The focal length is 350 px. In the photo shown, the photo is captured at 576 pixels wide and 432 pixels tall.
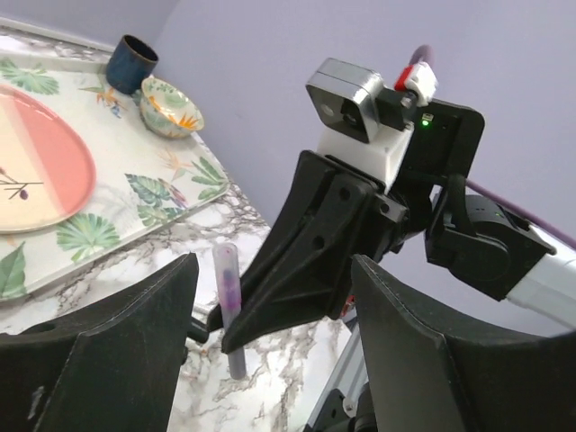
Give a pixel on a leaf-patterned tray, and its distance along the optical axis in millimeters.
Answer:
(135, 193), 491 millimeters

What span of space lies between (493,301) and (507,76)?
0.384m

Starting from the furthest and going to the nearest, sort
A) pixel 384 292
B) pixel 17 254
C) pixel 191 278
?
pixel 17 254 > pixel 191 278 > pixel 384 292

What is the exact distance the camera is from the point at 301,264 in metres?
0.208

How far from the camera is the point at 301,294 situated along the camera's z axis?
0.733ft

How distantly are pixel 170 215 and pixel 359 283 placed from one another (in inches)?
17.01

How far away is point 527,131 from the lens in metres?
0.552

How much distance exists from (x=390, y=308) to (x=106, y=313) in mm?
73

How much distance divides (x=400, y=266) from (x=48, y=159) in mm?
590

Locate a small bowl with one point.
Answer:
[169,106]

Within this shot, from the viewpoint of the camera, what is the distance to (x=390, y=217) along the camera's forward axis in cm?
21.0

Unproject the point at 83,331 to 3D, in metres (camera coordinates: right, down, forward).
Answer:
(-0.043, 0.023, 0.072)

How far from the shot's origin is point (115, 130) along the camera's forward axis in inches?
21.18

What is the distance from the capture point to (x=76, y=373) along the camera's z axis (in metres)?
0.066

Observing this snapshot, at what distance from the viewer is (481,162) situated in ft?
1.929

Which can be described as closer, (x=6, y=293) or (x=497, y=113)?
(x=6, y=293)

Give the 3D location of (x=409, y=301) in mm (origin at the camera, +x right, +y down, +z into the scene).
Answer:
(32, 22, 94)

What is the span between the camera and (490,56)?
1.796 ft

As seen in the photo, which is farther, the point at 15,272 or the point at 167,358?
the point at 15,272
